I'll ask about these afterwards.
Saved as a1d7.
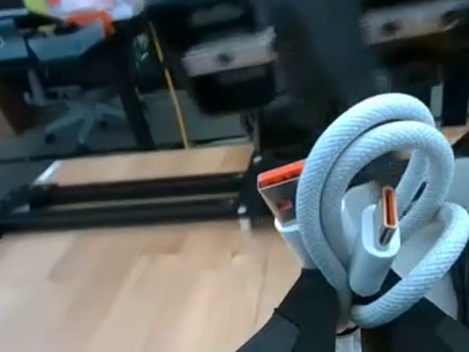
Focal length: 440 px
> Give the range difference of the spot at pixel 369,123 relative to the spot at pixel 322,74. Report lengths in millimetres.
About -55 millimeters
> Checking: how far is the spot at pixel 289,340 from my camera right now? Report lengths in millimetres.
About 63 millimeters
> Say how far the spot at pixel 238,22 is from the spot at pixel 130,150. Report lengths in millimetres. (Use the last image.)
About 2574 millimeters
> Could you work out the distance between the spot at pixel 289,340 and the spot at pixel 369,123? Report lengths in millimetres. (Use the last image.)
About 39 millimeters
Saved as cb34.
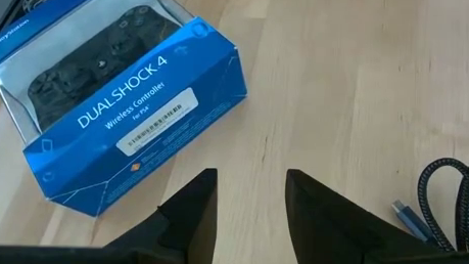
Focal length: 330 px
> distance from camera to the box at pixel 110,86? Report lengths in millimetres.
About 245 millimeters
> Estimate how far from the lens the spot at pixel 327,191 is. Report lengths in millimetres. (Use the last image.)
About 89 millimeters
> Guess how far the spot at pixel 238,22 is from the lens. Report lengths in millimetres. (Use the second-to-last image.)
About 162 millimeters
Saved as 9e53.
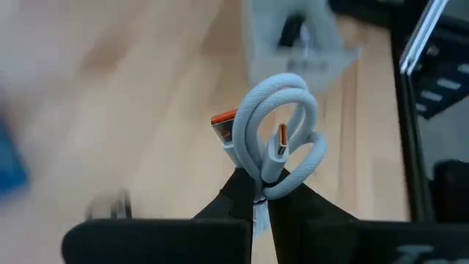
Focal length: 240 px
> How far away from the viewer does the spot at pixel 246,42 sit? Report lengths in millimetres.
About 396 millimeters
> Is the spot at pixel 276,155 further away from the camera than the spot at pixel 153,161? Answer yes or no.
No
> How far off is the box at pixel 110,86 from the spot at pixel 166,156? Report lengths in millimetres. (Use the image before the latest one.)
About 76 millimeters
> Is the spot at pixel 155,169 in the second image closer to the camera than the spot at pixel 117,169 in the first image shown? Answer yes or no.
Yes
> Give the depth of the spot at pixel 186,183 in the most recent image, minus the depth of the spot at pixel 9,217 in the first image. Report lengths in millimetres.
-308 millimeters
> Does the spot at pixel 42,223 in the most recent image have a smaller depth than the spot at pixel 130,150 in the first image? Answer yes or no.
Yes
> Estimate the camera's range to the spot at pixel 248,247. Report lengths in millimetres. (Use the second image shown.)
About 248 millimeters
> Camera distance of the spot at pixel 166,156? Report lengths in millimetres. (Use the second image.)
About 284 millimeters
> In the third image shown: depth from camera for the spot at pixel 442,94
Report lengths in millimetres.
About 540 millimeters
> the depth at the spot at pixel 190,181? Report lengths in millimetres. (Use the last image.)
About 272 millimeters
